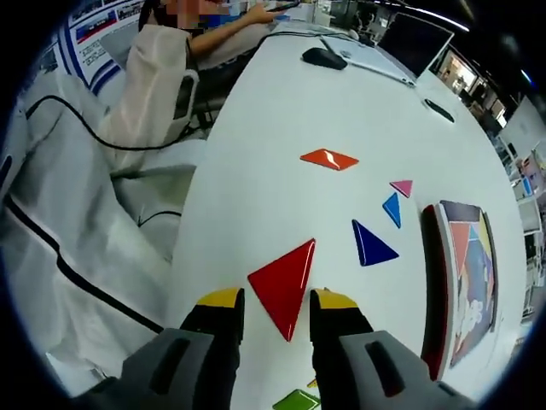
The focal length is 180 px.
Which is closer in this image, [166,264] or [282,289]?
[282,289]

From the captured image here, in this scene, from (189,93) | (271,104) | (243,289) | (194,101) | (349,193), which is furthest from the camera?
(194,101)

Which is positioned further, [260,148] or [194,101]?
[194,101]

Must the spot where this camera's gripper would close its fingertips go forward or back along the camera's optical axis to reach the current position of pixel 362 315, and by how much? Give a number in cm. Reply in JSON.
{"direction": "back", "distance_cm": 5.0}

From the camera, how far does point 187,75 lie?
1.421ft

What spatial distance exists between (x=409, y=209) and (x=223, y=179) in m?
0.196

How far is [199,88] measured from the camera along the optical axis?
0.538 m

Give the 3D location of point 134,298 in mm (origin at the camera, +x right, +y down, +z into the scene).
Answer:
(-171, 111, 145)

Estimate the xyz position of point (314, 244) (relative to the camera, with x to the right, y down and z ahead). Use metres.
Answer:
(0.031, 0.031, 0.140)

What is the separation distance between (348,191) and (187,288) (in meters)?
0.166

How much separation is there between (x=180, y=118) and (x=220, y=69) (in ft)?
0.848

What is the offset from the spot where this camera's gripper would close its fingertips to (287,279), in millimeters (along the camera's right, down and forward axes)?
(-3, 0, 1)

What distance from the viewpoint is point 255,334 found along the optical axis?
0.110 m

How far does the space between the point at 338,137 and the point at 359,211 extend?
0.093 m

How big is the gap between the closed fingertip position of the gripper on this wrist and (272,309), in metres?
0.027

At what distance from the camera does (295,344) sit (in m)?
0.106

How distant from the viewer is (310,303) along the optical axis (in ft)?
0.356

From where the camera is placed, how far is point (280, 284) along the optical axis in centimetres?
12.7

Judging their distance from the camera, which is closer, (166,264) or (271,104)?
(166,264)

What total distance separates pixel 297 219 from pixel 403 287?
0.121 meters

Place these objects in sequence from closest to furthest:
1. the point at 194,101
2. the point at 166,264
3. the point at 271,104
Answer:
the point at 166,264, the point at 271,104, the point at 194,101

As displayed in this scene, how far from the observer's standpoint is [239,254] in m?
0.136

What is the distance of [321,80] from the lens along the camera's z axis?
25.7cm

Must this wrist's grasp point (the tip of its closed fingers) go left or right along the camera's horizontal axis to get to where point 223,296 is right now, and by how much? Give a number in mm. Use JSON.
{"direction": "left", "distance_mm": 43}

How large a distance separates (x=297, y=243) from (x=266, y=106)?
0.180 metres

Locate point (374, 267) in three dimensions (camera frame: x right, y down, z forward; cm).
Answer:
(8.4, 5.3, 13.2)

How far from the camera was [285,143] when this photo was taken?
0.183 meters
